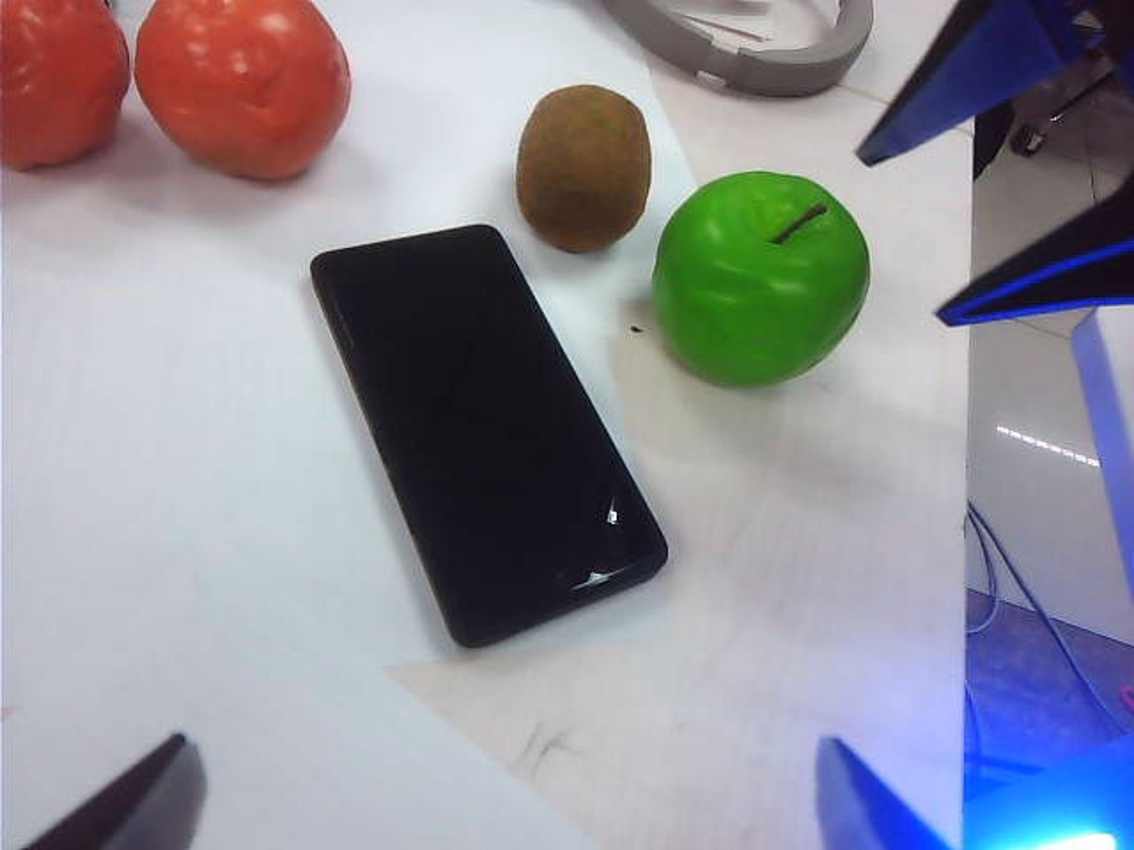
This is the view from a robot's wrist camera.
If the left and right halves of the photo were swapped, would the fruit @ (x=762, y=273) end up in the left half? -> yes
If the fruit @ (x=762, y=273) were shoved to the left across the picture, would it head toward the edge or the middle? -> the middle
Plotting raw top-origin pixel (x, y) centers on a standard y-up chart, which point sits nearer the chart's bottom, the fruit @ (x=762, y=273) or the kiwi? -> the kiwi
